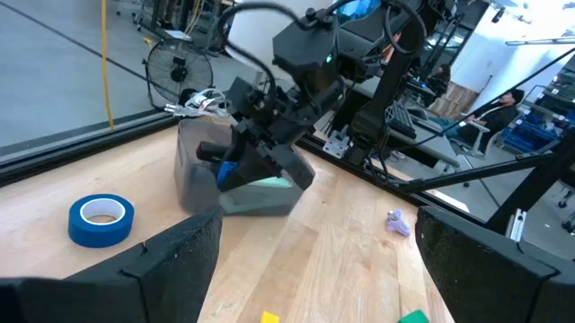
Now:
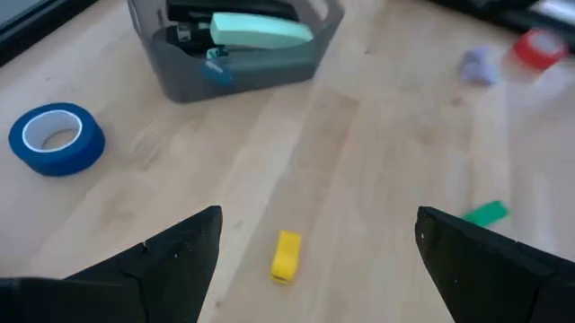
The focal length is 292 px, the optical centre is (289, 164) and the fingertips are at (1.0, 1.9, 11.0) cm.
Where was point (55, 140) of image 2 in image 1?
[96, 220]
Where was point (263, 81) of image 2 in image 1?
[255, 209]
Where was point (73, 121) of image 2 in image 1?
[118, 209]
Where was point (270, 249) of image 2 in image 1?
out of view
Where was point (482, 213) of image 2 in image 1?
[410, 319]
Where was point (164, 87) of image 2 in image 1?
[182, 200]
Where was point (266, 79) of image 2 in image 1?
[257, 208]
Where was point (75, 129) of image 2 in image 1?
[117, 215]
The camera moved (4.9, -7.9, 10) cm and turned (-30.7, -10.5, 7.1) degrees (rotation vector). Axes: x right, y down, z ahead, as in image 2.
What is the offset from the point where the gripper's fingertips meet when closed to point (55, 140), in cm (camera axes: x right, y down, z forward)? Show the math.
Same point in image 1: (96, 220)
Lens distortion: small
Without the rotation = (96, 220) rotated by (30.7, 10.5, -7.1) degrees = (161, 80)
Parallax in x = 161 - 55 = 106 px
Pixels from centre = 161 - 289 = -128 px
Depth = (focal length * move right - pixels from centre * move ahead) / parallax = (292 * 4.9 - (-128) * 10) / 106 = (1430.8 - (-1280)) / 106 = 2710.8 / 106 = 25.6 cm
Right of the camera ~ -20.9 cm
Down from the camera ~ -2.2 cm
Offset = (right, down, depth) - fingertips = (-20.9, -2.2, 25.6) - (1.0, 1.9, 11.0) = (-21.9, -4.1, 14.6) cm
Between the fingers? no
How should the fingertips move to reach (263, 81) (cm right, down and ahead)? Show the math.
Same point in image 1: (255, 209)
Lens distortion: small
Without the rotation = (255, 209) rotated by (30.7, 10.5, -7.1) degrees = (305, 47)
Parallax in x = 305 - 263 = 42 px
Pixels from centre = 305 - 289 = 16 px
Depth = (focal length * move right - pixels from centre * move ahead) / parallax = (292 * 4.9 - 16 * 10) / 42 = (1430.8 - 160) / 42 = 1270.8 / 42 = 30.3 cm
Right of the camera = (x - centre x) * depth / focal length = (263 - 289) * 30.3 / 292 = -2.7 cm
Down from the camera = (y - centre y) * depth / focal length = (81 - 164) * 30.3 / 292 = -8.6 cm
Offset = (right, down, depth) - fingertips = (-2.7, -8.6, 30.3) - (1.0, 1.9, 11.0) = (-3.7, -10.5, 19.3) cm
Between the fingers? no
